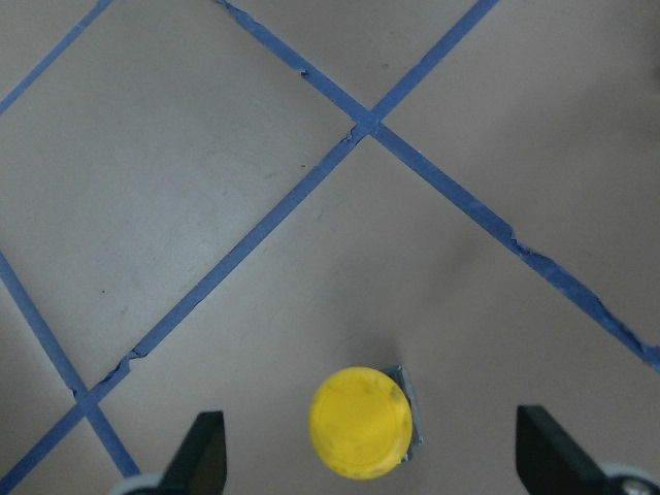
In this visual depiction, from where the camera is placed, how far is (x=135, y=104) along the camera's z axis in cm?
33.9

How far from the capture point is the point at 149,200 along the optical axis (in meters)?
0.316

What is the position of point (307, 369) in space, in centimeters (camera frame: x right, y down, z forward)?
(-1.3, 6.6, 26.1)

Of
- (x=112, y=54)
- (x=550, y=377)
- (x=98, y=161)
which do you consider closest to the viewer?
(x=550, y=377)

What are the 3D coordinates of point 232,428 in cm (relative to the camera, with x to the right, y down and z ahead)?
(-5.5, 10.0, 26.4)

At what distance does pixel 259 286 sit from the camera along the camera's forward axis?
11.04 inches

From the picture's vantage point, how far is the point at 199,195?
306 millimetres

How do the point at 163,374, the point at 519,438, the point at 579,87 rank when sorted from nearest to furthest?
the point at 519,438, the point at 579,87, the point at 163,374

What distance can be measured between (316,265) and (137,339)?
120 millimetres

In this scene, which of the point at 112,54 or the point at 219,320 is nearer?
the point at 219,320

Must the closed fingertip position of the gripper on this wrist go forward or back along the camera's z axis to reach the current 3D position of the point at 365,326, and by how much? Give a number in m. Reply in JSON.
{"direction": "forward", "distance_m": 0.098}

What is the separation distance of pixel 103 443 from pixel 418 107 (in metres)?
0.271

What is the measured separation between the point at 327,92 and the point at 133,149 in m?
0.140

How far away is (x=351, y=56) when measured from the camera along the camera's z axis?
302mm

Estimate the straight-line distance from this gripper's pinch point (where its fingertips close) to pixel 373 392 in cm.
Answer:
1.5

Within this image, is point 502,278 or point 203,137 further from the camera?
point 203,137

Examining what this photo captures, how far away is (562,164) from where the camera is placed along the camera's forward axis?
0.252 m

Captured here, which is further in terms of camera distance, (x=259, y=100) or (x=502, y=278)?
(x=259, y=100)

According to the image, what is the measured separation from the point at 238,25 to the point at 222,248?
0.524ft

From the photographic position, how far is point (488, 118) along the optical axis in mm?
269

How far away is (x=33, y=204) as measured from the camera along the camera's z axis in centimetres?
34.1

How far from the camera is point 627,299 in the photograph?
0.229 m

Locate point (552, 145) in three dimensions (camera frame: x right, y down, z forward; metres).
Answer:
(0.118, -0.054, 0.256)

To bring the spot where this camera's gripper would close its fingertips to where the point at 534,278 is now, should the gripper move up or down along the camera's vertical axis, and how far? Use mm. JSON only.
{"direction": "up", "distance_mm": 42}

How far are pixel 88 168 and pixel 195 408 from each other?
0.186 m

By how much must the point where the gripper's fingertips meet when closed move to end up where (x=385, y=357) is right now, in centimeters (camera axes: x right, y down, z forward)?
(1.6, 0.0, 9.2)

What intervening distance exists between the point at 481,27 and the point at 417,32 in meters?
0.038
